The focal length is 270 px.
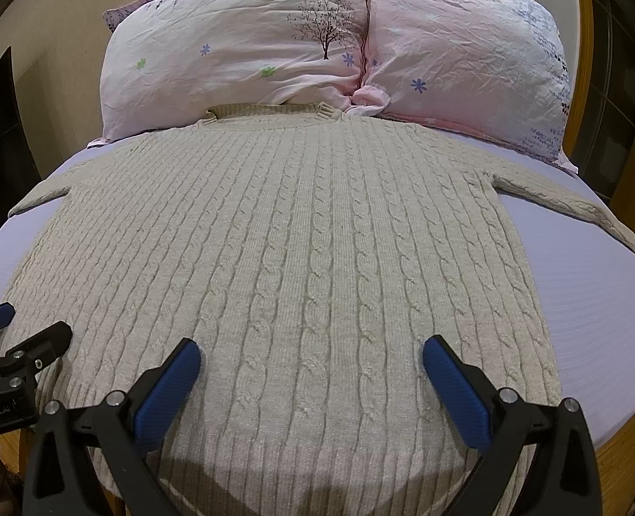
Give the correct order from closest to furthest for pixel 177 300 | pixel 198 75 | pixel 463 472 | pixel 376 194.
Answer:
pixel 463 472, pixel 177 300, pixel 376 194, pixel 198 75

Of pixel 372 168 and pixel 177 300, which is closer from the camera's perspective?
pixel 177 300

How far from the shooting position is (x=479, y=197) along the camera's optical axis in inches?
7.29

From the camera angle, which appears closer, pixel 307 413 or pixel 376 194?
pixel 307 413

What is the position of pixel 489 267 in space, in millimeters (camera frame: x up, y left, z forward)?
(-5, -101, 134)

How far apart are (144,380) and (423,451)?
10.2 centimetres

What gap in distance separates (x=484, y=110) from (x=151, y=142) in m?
0.527

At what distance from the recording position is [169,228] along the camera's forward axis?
166 millimetres

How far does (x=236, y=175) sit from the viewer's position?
0.215 m

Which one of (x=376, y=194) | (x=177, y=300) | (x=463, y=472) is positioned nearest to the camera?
(x=463, y=472)

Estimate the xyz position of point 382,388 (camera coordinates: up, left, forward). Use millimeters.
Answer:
(-51, -25, 93)

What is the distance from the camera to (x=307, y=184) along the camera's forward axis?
200mm

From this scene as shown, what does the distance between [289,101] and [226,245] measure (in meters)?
0.313

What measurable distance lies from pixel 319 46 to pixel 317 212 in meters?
0.336

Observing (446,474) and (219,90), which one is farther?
(219,90)

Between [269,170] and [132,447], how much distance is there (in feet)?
0.713

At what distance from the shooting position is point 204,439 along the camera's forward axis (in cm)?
7.7

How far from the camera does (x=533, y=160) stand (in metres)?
0.343

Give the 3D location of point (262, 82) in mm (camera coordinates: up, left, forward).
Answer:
(268, 82, 338)

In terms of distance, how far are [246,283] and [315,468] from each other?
0.299ft

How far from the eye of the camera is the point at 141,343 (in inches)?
4.04

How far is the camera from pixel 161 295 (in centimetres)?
12.4

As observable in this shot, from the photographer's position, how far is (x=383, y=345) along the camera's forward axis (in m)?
0.107
